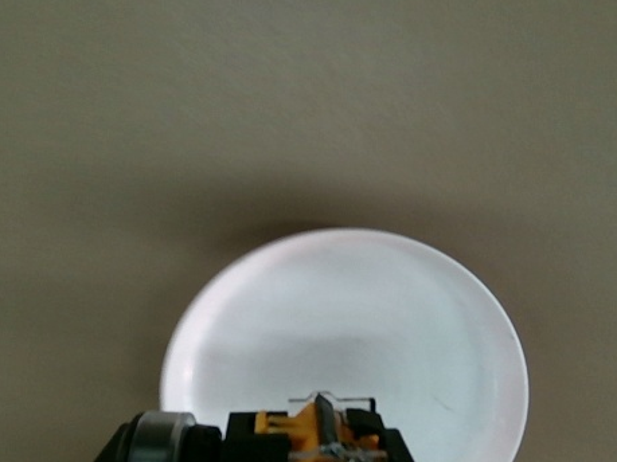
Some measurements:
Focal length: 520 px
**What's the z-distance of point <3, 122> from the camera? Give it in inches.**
It's 9.6 in away.

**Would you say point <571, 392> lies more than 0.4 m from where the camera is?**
No

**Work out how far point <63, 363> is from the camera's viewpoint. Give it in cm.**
26.3 cm or so.

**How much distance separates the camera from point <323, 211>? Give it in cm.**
Somewhere near 25.4 cm.

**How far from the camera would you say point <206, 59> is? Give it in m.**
Point <206, 59> sits about 0.241 m away.

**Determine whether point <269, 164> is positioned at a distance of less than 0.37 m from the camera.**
Yes

